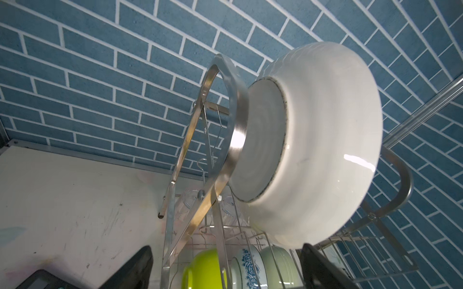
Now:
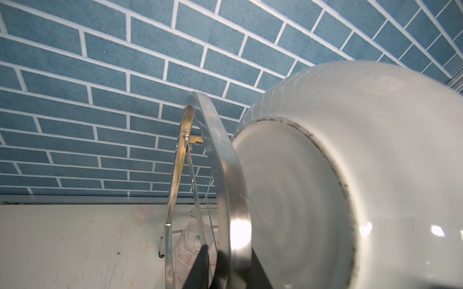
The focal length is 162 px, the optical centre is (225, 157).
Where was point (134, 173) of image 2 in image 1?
[141, 140]
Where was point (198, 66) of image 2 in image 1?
[210, 46]
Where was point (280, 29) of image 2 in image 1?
[284, 24]
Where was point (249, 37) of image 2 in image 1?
[256, 27]
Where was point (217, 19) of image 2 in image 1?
[231, 7]
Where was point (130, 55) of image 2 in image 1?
[154, 28]
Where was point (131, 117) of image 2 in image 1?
[147, 85]
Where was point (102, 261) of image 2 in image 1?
[106, 208]
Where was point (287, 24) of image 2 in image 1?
[290, 20]
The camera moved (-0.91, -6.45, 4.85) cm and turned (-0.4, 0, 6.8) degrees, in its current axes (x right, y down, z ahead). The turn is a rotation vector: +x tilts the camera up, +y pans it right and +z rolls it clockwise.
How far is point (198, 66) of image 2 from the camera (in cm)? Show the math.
Match in image 1: (210, 46)
Lens distortion: small, but non-square pixels can throw off triangulation
Depth: about 31.2 cm
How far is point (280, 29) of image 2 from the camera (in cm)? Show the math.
Match in image 1: (284, 24)
Lens distortion: small, but non-square pixels can throw off triangulation
Depth: about 30.5 cm
